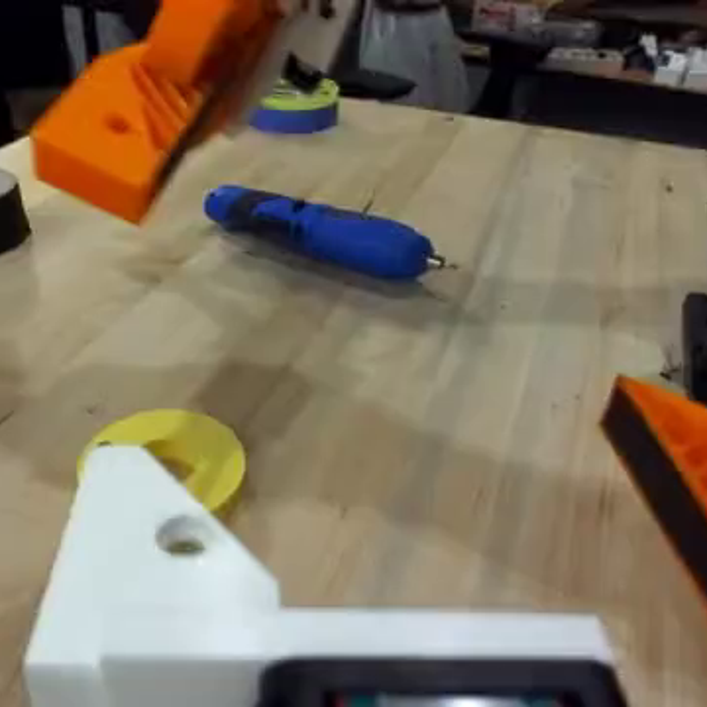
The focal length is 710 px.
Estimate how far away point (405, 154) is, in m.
0.808
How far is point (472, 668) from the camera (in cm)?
9.8
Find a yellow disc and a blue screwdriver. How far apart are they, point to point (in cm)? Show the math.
Yellow disc: pixel (187, 438), depth ≈ 39.6 cm
Blue screwdriver: pixel (370, 244), depth ≈ 55.2 cm
Offset in the image plane ≈ 18.1 cm
Depth offset = 55.2 − 39.6 = 15.6 cm
Distance = √(offset in the image plane² + depth offset²) = √(18.1² + 15.6²) = 23.9 cm
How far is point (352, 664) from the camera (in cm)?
9.8
